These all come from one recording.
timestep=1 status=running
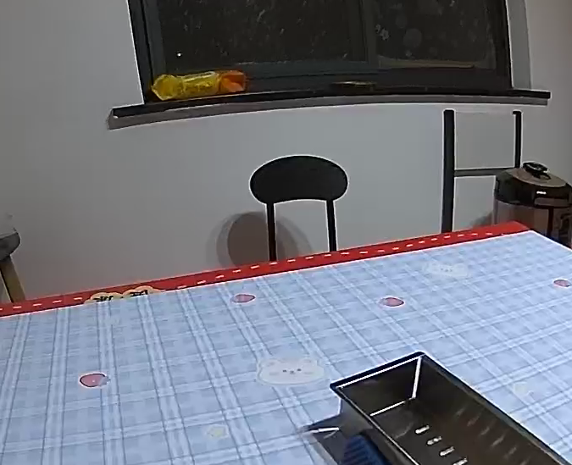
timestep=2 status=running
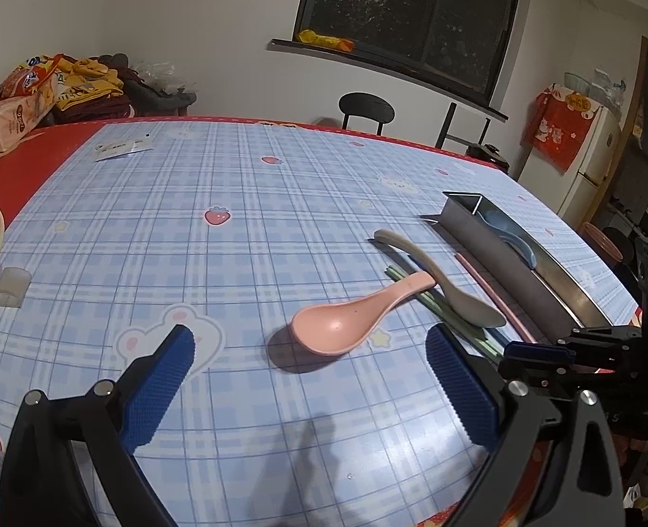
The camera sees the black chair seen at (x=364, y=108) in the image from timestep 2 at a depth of 4 ft.
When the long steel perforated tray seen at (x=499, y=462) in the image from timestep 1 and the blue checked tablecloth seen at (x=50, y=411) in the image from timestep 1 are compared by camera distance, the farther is the blue checked tablecloth.
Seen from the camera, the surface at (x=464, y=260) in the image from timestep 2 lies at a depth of 1 ft.
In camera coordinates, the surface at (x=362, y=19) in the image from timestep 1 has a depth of 5 ft.
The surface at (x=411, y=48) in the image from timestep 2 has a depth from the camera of 4 ft.
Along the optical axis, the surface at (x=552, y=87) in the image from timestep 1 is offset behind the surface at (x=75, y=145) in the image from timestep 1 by 2 ft.
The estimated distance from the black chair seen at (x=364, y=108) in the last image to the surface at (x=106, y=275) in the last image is 4 ft.
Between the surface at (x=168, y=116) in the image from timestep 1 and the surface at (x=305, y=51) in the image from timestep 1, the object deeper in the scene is the surface at (x=305, y=51) in the image from timestep 1.
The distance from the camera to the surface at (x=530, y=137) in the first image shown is 6 ft.
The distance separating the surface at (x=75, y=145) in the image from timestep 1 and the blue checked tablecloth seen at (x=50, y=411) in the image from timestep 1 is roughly 3 ft.
